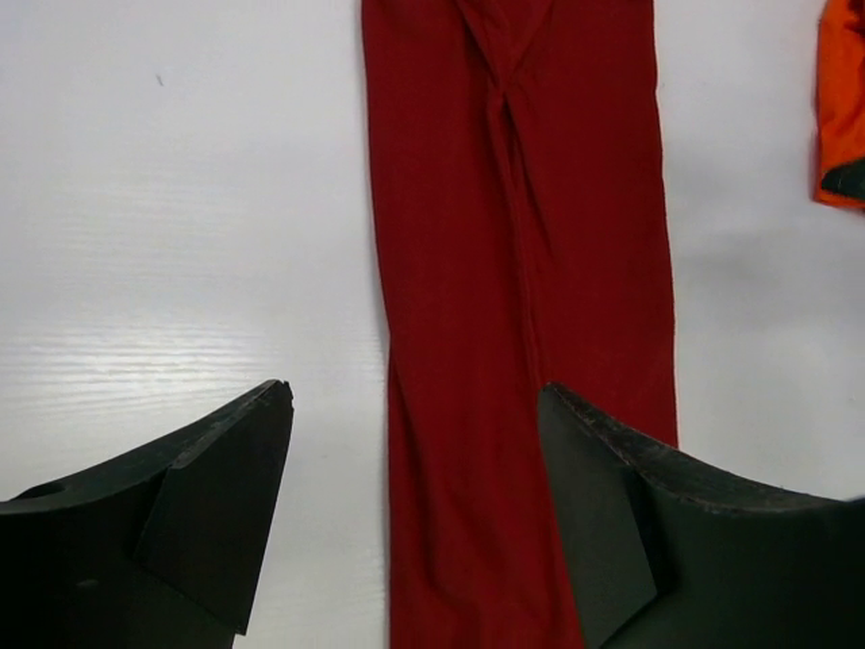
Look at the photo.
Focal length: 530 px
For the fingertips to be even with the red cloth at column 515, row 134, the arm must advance 0.248 metres.
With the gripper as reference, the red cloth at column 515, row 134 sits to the right.
